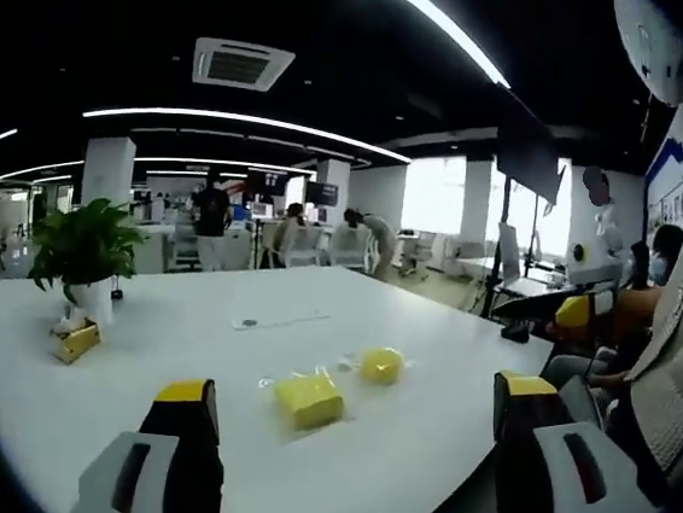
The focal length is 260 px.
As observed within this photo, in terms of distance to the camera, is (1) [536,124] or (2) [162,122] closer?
(1) [536,124]

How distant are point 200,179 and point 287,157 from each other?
247.9 centimetres

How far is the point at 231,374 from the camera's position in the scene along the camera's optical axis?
1.361 feet

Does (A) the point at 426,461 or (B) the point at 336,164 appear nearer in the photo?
(A) the point at 426,461

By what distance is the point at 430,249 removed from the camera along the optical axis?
189.72 inches

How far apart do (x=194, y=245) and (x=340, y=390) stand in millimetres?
3095

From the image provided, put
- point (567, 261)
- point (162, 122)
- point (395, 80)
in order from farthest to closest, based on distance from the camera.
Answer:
point (162, 122) → point (567, 261) → point (395, 80)

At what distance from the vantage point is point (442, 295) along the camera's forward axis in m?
3.727

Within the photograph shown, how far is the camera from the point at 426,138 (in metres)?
4.400

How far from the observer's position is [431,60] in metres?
2.018

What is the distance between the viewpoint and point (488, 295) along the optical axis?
98.6cm

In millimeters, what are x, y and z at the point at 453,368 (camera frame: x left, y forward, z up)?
(-246, 489, -250)

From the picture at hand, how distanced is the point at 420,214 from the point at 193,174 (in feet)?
19.116

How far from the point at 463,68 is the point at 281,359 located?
10.247 feet

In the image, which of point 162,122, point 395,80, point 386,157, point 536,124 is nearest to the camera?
point 536,124

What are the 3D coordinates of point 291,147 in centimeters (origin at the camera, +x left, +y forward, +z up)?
(128.5, 595.2, 273.4)

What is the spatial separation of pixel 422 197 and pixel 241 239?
423.4 centimetres

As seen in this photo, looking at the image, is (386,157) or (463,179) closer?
(463,179)

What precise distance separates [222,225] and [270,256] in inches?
27.69

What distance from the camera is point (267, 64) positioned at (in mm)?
1918

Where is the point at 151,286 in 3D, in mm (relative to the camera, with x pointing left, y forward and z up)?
(746, 790, -112)

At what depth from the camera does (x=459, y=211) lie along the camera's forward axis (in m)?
4.961

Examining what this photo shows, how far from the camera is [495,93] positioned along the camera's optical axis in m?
2.335
